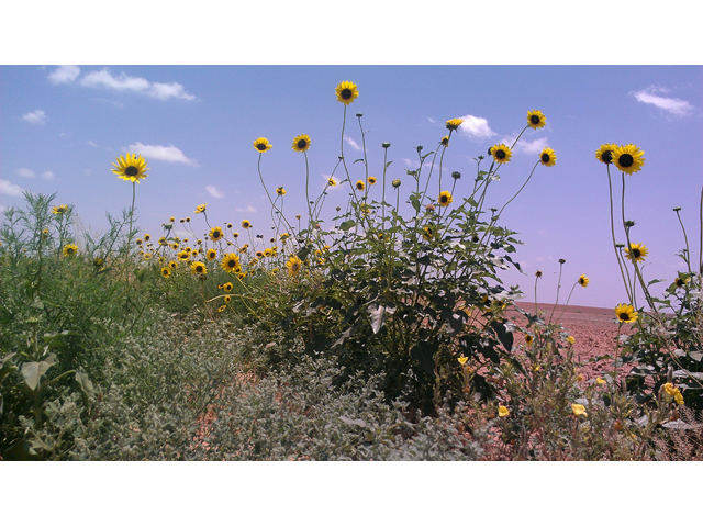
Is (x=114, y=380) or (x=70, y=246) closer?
(x=114, y=380)

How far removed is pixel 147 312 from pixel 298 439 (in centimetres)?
149

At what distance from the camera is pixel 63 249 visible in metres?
2.93

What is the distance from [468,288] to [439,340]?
14.6 inches

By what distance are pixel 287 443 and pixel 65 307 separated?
131 centimetres

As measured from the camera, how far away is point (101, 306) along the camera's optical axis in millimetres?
2258

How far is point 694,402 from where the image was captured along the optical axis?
7.43 ft

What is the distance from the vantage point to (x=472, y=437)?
6.73 feet

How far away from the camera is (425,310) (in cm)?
240

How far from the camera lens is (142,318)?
274cm

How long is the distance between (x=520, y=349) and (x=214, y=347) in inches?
84.8

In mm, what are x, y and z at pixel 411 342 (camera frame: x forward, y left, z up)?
(2719, -383, -502)

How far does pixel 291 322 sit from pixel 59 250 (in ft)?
4.97

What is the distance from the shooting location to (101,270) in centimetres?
246

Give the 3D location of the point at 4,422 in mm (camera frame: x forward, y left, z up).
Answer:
(1918, 1564, -716)

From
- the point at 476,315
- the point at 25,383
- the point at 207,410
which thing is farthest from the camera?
the point at 476,315

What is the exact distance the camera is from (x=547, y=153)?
274 cm

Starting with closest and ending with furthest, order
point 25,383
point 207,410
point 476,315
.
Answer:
point 25,383 → point 207,410 → point 476,315

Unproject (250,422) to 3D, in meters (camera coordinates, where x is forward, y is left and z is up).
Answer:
(1.87, 0.44, -0.70)

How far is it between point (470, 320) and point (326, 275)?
1.09m

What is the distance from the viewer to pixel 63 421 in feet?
5.97

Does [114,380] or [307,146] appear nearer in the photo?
[114,380]

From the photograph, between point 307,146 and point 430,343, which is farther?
point 307,146
